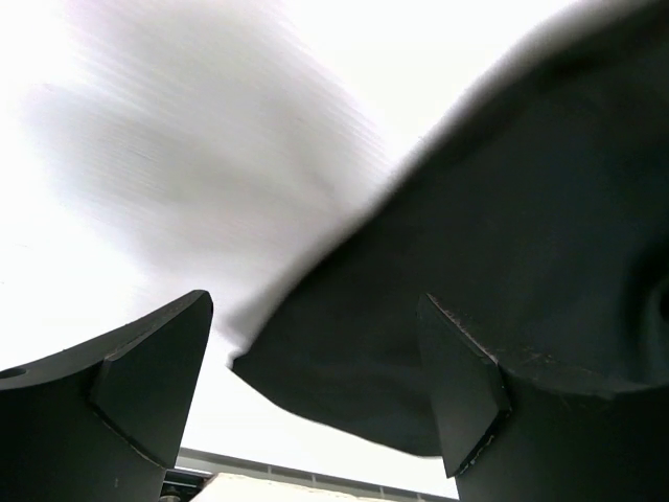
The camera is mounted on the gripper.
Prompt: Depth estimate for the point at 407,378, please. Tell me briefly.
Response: Seen from the camera, the point at 407,378 lies at a depth of 11.2 in.

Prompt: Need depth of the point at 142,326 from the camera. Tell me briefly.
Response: Looking through the camera, the point at 142,326 is about 4.2 in away.

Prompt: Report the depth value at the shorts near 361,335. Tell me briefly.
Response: From where the picture was taken, the shorts near 361,335 is about 10.1 in away.

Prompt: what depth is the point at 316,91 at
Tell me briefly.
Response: The point at 316,91 lies at roughly 6.2 in from the camera.

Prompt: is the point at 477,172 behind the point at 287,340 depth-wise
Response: No.

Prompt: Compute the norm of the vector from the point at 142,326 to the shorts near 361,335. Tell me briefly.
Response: Measured point to point, the point at 142,326 and the shorts near 361,335 are 6.6 in apart.

